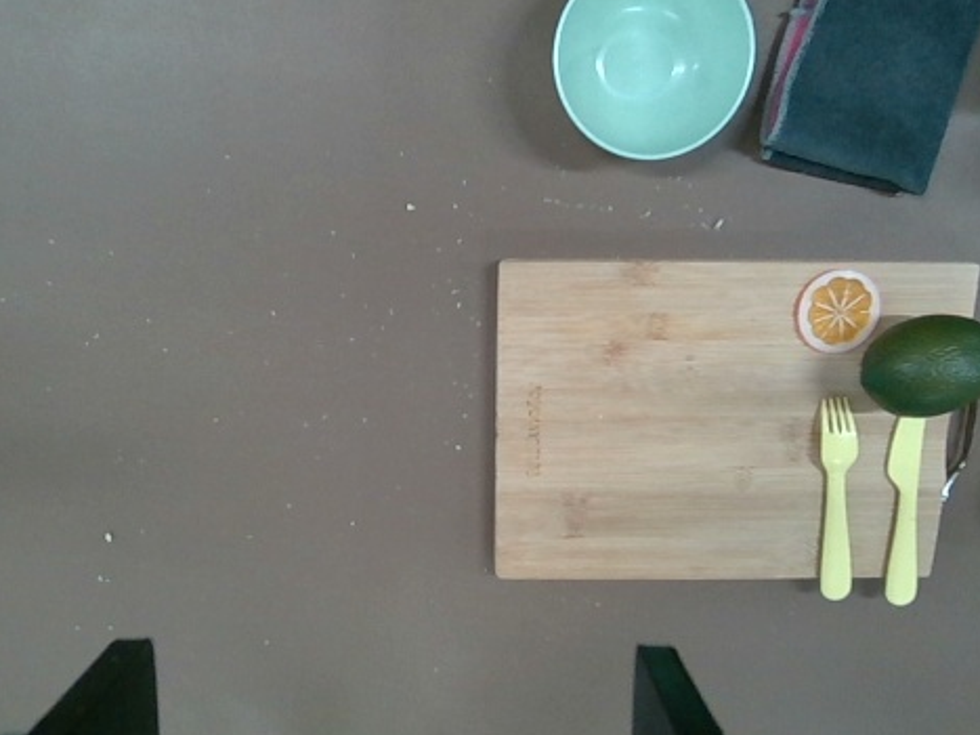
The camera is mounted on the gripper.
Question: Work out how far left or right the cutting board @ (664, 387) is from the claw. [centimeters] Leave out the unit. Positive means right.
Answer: 16.0

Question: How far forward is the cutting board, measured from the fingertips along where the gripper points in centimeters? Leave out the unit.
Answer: 40.6

